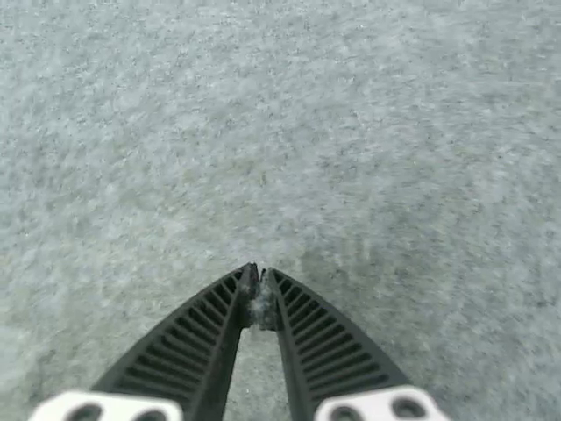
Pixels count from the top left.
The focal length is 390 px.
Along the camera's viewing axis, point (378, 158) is 21.4 centimeters out.
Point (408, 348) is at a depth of 17.1 centimeters.
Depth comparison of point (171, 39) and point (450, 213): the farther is point (171, 39).
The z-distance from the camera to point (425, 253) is 19.0 centimeters.
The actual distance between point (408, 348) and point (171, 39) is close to 23.6 centimeters.
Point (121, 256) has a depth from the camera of 19.7 centimeters.
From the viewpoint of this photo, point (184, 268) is 19.2 centimeters away.
